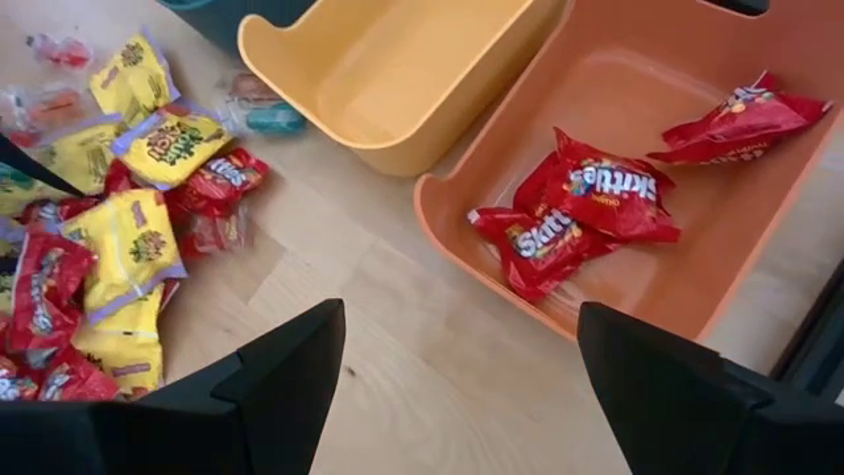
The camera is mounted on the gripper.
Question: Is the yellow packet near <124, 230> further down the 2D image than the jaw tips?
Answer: No.

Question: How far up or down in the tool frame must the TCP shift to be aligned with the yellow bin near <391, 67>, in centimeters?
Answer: You'd move 6.4 centimeters up.

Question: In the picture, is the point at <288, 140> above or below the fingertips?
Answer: In the picture, the point at <288, 140> is above the fingertips.

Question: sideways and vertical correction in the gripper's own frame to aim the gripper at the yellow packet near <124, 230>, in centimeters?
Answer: Shift 21.6 centimeters left and 4.0 centimeters down.

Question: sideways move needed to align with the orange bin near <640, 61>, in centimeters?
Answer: About 13.3 centimeters right, I think.

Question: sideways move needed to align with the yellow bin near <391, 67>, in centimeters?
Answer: About 3.6 centimeters left, I think.

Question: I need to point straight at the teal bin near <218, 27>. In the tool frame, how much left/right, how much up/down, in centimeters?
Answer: It's 15.5 centimeters left and 9.1 centimeters up in the gripper's frame.

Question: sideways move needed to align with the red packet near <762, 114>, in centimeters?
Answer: About 16.1 centimeters right, I think.

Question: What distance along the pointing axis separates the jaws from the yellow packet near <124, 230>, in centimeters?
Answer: Still 17.8 centimeters.

